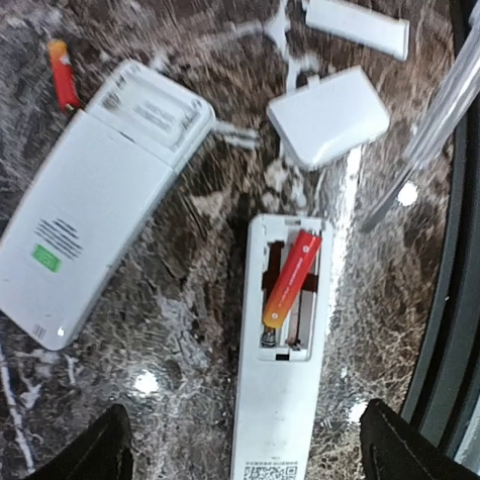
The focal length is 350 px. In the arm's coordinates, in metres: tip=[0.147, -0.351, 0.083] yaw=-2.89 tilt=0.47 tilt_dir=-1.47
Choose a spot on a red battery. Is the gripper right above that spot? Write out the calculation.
Red battery: pixel (60, 61)
Going straight down, the gripper lands at: (237, 372)
Offset right in the image: about -0.090 m
Offset up in the image: about 0.151 m
Image right, in the arm's axes = (cos(yaw), sin(yaw)) = (cos(-2.89), sin(-2.89)) = (-0.969, -0.249)
Image up, in the arm's axes = (-sin(yaw), cos(yaw)) = (0.249, -0.969)
Move = offset right * image right + offset up * image up = -0.090 * (-0.969, -0.249) + 0.151 * (0.249, -0.969) = (0.125, -0.124) m
Goal = tip + move = (0.147, -0.351) + (0.125, -0.124) = (0.272, -0.475) m
Length of the move = sqrt(0.125^2 + (-0.124)^2) = 0.176 m
Lined up (within 0.02 m)? 0.176 >= 0.02, so no
